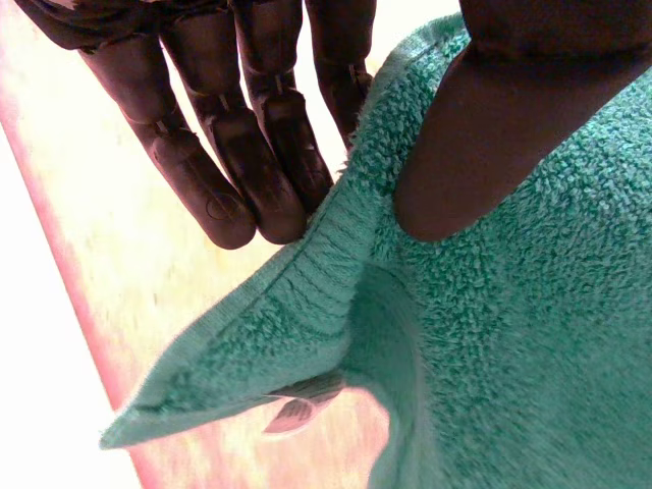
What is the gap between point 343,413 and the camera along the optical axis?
1.682 feet

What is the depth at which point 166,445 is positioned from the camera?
537mm

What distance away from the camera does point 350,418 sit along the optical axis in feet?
1.678

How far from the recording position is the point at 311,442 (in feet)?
1.684

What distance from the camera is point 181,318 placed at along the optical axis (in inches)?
20.78

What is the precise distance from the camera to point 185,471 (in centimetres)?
52.7

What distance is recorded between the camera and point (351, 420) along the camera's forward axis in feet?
1.677
